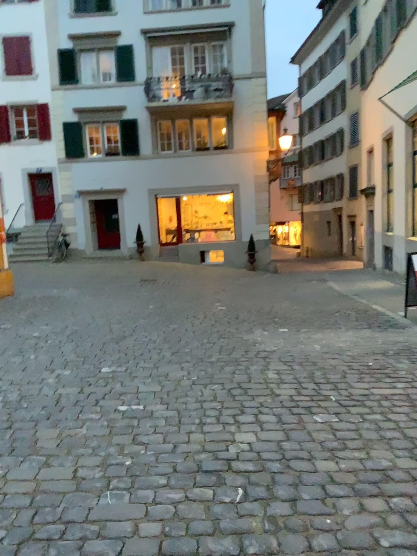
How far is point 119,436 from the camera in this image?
2867 mm

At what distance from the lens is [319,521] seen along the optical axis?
2.05m

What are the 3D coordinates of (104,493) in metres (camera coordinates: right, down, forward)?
(-0.51, 1.09, 2.26)

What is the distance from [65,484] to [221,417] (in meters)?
1.18

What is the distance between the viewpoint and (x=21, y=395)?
11.7ft

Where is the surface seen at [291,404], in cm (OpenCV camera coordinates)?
(62, 98, 341)

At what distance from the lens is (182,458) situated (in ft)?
8.52

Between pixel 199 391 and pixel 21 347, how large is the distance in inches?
86.5

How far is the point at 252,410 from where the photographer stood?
329cm

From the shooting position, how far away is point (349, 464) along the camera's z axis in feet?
8.30

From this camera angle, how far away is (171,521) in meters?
2.05

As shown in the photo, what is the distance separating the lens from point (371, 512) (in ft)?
6.94

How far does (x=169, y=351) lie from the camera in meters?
4.82

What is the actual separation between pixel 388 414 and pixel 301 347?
174 cm

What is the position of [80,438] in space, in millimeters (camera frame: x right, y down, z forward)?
(-785, 1029, 2836)

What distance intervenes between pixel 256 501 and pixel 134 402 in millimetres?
1490
